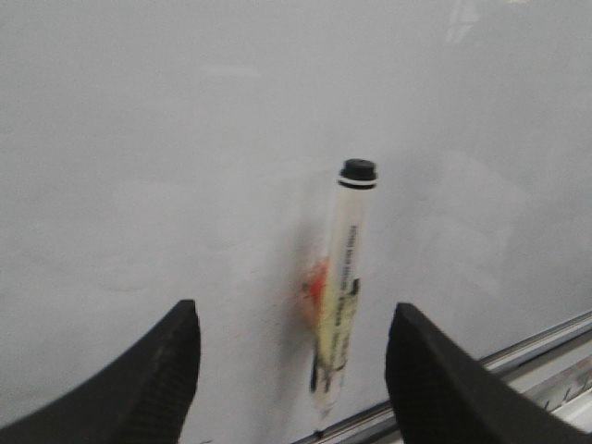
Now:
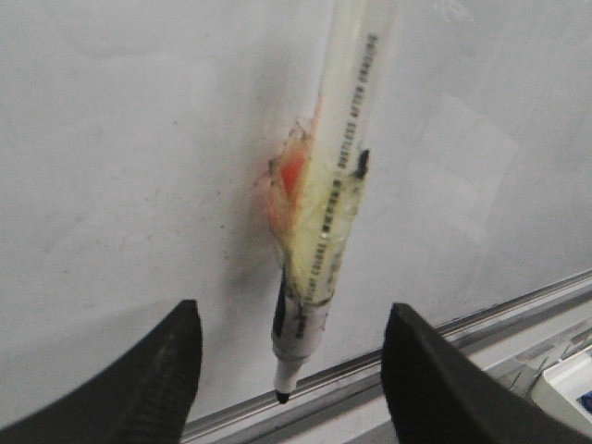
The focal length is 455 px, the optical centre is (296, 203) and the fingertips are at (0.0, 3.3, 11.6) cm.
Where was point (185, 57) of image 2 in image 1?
[258, 239]
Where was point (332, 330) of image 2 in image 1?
[349, 387]
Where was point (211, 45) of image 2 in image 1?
[271, 231]
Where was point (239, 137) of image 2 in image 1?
[285, 273]
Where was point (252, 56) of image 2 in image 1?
[293, 231]
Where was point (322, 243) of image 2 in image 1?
[336, 332]
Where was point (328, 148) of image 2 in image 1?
[335, 280]
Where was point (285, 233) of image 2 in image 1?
[314, 327]
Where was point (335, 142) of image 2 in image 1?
[338, 277]
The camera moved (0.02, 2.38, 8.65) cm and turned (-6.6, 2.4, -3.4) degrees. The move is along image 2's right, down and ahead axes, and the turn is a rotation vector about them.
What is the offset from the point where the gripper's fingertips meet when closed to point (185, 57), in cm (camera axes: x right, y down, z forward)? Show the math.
Match in image 1: (258, 239)
Lens distortion: small
With the camera's turn undone = (258, 239) rotated by (6.6, -2.4, 3.4) degrees = (238, 184)
Parallax in y = 184 - 57 = 127 px
Pixels from centre = 184 - 203 = -19 px
Depth = (focal length * move down - pixels from centre * move ahead) / parallax = (455 * 2.38 - (-19) * 8.65) / 127 = (1082.9 - (-164.35)) / 127 = 1247.25 / 127 = 9.8 cm
Right of the camera = (x - centre x) * depth / focal length = (185 - 296) * 9.8 / 455 = -2.4 cm
Down from the camera = (y - centre y) * depth / focal length = (57 - 203) * 9.8 / 455 = -3.1 cm
From the fingertips = (right, down, depth) - fingertips = (-2.4, -3.1, 9.8) - (0.0, 3.3, 11.6) = (-2.4, -6.4, -1.8) cm
If I closed now, would that point be between the fingertips? no
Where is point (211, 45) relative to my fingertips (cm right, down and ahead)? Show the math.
Match in image 1: (271, 231)
Lens distortion: small
With the camera's turn undone = (271, 231) rotated by (6.6, -2.4, 3.4) degrees = (252, 176)
Parallax in y = 176 - 45 = 131 px
Pixels from centre = 176 - 203 = -27 px
Depth = (focal length * move down - pixels from centre * move ahead) / parallax = (455 * 2.38 - (-27) * 8.65) / 131 = (1082.9 - (-233.55)) / 131 = 1316.45 / 131 = 10.0 cm
Right of the camera = (x - centre x) * depth / focal length = (211 - 296) * 10.0 / 455 = -1.9 cm
Down from the camera = (y - centre y) * depth / focal length = (45 - 203) * 10.0 / 455 = -3.5 cm
From the fingertips = (right, down, depth) - fingertips = (-1.9, -3.5, 10.0) - (0.0, 3.3, 11.6) = (-1.9, -6.8, -1.6) cm
If I closed now, would that point be between the fingertips? no
